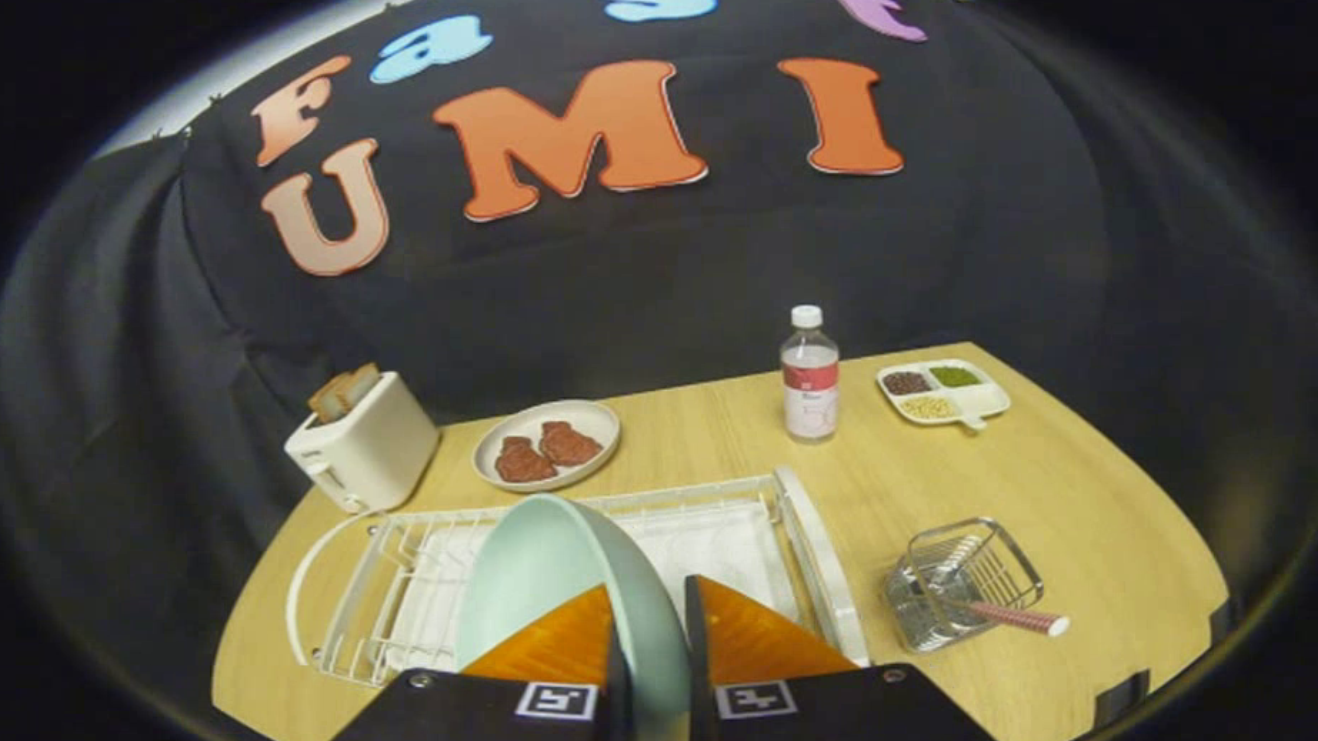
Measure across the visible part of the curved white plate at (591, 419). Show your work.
Physical size ≈ 19.7 cm
Opposite edges: (477, 470), (619, 423)
Size in the image = √((619 − 477)² + (470 − 423)²) = 150 px
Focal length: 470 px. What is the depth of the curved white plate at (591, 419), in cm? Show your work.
Distance from the camera = focal length × physical size ÷ size in the image = 470 × 19.7 ÷ 150 = 61.7 cm
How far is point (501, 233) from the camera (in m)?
0.580
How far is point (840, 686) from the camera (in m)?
0.069
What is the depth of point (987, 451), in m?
0.425
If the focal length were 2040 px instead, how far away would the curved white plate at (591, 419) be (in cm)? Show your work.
Distance from the camera = focal length × physical size ÷ size in the image = 2040 × 19.7 ÷ 150 = 267.9 cm
